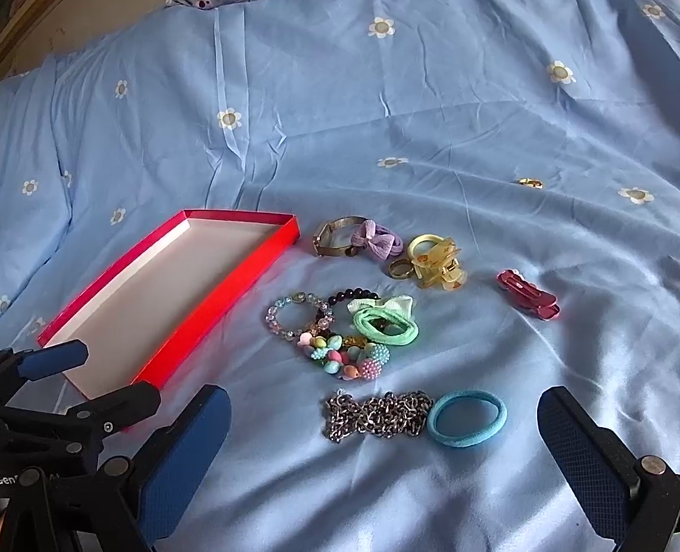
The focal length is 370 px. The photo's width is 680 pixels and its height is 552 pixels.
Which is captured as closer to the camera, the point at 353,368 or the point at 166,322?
the point at 353,368

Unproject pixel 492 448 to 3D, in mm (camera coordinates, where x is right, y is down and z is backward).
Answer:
(72, 84, -152)

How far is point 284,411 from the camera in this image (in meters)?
0.210

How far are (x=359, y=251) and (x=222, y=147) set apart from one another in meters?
0.419

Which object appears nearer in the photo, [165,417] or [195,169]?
[165,417]

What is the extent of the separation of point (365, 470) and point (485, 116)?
0.528 m

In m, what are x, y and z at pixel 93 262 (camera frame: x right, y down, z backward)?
(-0.449, -0.026, -0.556)

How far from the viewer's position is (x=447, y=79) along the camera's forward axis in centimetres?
53.2

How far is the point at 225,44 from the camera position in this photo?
1.954 ft

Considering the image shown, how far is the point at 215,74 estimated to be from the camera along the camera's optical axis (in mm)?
607

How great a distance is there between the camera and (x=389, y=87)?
566mm

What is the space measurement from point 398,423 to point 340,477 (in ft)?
0.143

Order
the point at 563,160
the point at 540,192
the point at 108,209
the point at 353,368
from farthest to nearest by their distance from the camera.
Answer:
the point at 108,209
the point at 563,160
the point at 540,192
the point at 353,368

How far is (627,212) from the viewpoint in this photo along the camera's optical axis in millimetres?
290

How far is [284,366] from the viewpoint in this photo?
0.806 ft

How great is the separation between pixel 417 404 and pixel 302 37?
0.661 metres

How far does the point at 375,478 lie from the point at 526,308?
15.8cm

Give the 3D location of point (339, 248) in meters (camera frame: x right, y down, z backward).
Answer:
(0.000, -0.027, -0.359)

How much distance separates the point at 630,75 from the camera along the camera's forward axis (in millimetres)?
417

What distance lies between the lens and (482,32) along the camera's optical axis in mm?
502

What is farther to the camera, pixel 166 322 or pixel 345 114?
pixel 345 114

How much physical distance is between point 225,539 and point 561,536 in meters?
0.162

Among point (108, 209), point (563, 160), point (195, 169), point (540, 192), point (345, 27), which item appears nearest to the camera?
point (540, 192)
